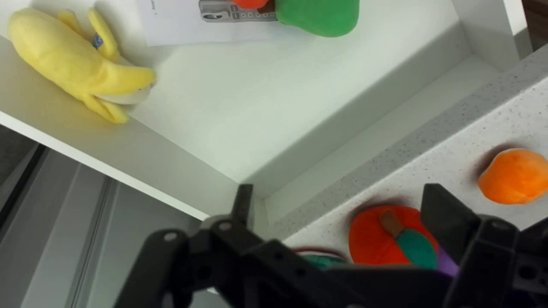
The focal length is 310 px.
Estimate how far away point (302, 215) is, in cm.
33.4
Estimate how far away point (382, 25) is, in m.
0.349
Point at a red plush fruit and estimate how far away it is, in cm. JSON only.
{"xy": [370, 235], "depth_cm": 28.6}
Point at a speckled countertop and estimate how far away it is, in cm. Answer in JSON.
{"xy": [458, 146], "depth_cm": 28.1}
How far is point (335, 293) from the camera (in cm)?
7.5
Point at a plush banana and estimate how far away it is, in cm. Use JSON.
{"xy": [56, 56], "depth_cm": 28.1}
